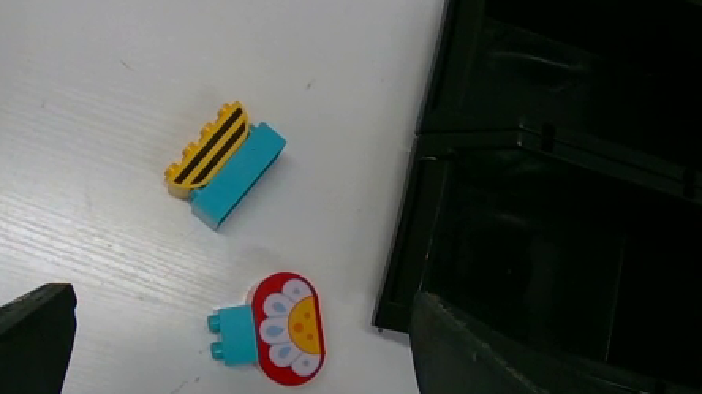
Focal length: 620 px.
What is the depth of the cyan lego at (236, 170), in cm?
36.1
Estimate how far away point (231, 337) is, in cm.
34.3
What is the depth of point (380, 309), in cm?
35.8
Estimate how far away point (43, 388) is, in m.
0.130
